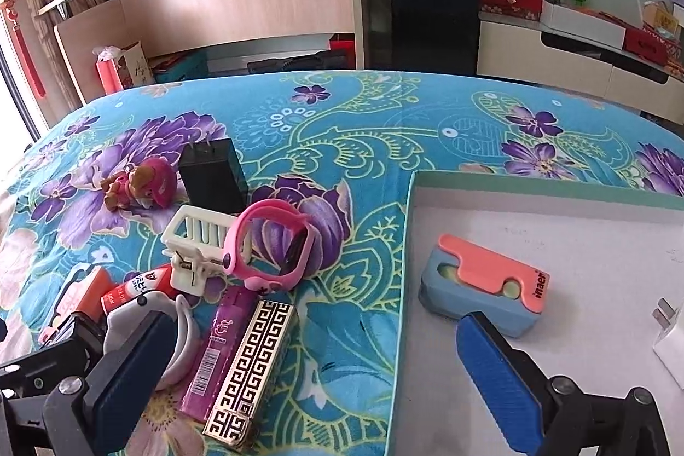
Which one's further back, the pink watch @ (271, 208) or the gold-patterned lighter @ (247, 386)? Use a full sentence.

Ranking the pink watch @ (271, 208) and the gold-patterned lighter @ (247, 386) by depth, the farther comes out as the pink watch.

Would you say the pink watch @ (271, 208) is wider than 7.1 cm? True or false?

False

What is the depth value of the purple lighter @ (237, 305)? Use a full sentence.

Relative to the camera, the purple lighter @ (237, 305) sits at a depth of 0.179 m.

